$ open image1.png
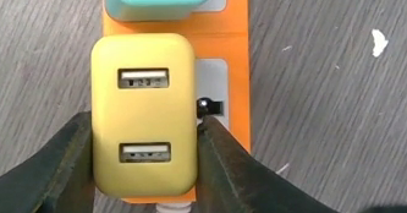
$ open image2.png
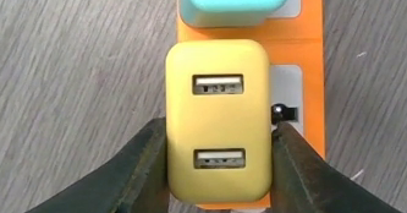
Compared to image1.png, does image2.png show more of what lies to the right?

no

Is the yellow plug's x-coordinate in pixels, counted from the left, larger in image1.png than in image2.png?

no

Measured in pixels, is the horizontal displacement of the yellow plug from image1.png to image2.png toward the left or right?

right

